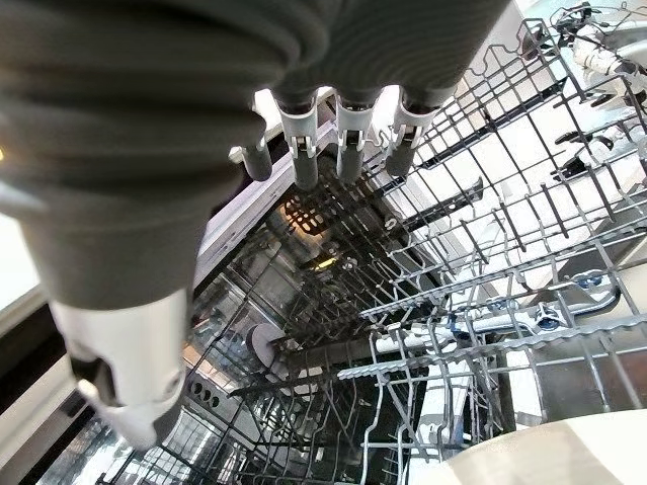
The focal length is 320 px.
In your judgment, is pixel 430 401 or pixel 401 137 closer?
pixel 401 137

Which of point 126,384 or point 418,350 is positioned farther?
point 418,350

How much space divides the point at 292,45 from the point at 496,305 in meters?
0.291

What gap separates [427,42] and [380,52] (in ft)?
0.033

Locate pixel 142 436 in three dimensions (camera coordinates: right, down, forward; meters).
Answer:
(-0.047, 0.051, 0.079)

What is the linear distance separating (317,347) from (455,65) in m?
0.401

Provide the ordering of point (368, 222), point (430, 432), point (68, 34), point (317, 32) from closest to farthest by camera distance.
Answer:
point (68, 34), point (317, 32), point (430, 432), point (368, 222)

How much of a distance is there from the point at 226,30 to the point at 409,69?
50 mm

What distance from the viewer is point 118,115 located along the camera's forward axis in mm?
44

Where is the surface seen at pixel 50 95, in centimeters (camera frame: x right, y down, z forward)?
(-3.5, -1.9, 4.0)

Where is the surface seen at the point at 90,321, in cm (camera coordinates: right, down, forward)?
(-4.4, 1.5, 5.8)

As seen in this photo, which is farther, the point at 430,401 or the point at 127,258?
the point at 430,401

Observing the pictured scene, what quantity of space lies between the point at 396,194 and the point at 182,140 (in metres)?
0.513

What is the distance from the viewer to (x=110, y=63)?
4.0 centimetres

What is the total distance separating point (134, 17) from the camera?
0.039 meters

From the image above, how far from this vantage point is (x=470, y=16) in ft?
0.225

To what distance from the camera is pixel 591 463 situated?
149mm

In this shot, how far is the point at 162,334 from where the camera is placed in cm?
6.6

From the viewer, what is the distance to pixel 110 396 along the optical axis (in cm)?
6.8

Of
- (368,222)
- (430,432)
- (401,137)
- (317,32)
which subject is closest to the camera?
(317,32)

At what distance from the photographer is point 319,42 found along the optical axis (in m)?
0.065

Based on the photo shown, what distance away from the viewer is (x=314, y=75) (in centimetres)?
8.1
